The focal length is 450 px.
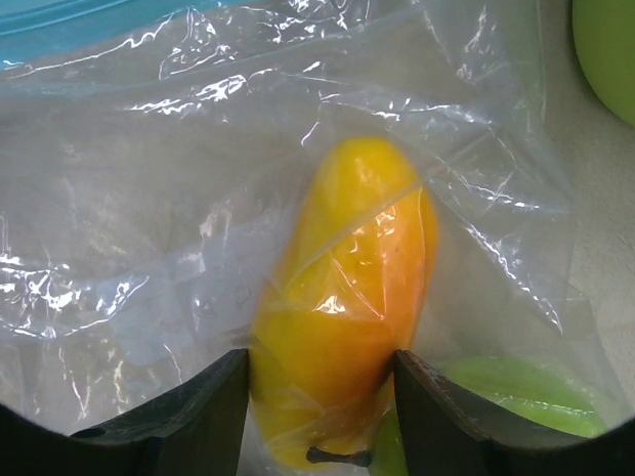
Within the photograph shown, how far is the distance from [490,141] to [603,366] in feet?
0.399

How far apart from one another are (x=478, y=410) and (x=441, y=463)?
0.039 feet

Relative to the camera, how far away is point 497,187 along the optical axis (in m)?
0.192

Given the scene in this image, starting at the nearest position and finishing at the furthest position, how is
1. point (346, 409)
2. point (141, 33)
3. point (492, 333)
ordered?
point (346, 409)
point (141, 33)
point (492, 333)

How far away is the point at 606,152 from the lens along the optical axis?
194 mm

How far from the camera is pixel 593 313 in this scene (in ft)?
0.664

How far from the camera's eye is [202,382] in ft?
0.335

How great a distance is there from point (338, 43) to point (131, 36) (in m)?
0.080

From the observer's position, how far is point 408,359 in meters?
0.122

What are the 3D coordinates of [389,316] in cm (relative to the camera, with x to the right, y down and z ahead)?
(2.2, 2.4, 13.2)

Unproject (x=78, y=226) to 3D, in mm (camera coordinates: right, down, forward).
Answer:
(-95, -4, 178)

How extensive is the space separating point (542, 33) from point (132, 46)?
0.549 ft

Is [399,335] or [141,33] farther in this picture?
[141,33]

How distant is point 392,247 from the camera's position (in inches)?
5.27

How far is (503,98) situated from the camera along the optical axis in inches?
7.37

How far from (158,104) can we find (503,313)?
0.171 meters

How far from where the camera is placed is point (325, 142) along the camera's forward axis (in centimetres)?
18.2

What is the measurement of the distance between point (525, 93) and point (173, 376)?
0.192m

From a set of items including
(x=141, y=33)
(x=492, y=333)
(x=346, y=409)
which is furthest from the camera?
(x=492, y=333)

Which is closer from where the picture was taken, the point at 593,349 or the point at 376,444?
the point at 376,444

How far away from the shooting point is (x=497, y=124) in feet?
0.618

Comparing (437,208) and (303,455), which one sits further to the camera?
(437,208)

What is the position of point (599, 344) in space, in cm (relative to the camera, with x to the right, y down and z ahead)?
(13.4, 5.0, 20.5)
